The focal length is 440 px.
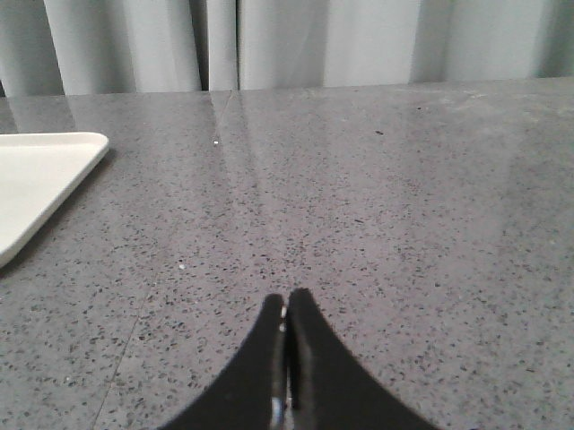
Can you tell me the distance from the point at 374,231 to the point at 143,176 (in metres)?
0.20

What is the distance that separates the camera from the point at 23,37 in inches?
23.80

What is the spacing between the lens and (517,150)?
0.39 meters

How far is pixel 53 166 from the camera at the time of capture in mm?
388

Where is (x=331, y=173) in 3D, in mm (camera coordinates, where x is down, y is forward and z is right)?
(-26, 364, 39)

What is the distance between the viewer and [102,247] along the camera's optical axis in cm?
27.9

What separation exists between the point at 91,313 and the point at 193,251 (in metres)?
0.07

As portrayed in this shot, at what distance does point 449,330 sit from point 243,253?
0.401 feet

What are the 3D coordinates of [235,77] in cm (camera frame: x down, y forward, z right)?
(-17.6, 61.2, -6.8)

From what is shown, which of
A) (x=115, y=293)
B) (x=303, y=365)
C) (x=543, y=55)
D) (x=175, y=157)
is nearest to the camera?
(x=303, y=365)

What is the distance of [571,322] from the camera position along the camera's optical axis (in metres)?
0.21

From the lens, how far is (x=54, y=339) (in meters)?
0.21

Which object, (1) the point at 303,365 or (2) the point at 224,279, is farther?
(2) the point at 224,279

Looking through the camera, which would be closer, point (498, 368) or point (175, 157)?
point (498, 368)

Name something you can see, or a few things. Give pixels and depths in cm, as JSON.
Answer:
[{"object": "plate", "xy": [36, 179], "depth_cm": 36.5}]

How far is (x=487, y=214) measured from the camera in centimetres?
29.8

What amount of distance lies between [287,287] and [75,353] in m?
0.11

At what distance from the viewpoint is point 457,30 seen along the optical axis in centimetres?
61.7
